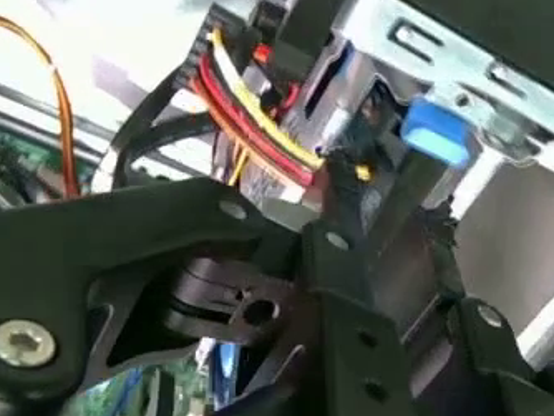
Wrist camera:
What distance is point (403, 90) from the camera at? About 0.160 meters
For point (150, 297) and point (133, 32), which is farther from the camera? Point (133, 32)
Has point (372, 333) got more than 0.21 meters of space between it and the camera? (yes/no) No
Given point (226, 236) and point (57, 65), return the one farther from the camera. Point (57, 65)
What distance separates point (158, 226) from the camera? About 0.098 meters
How far is point (57, 65) from point (372, 333)? About 0.259 meters
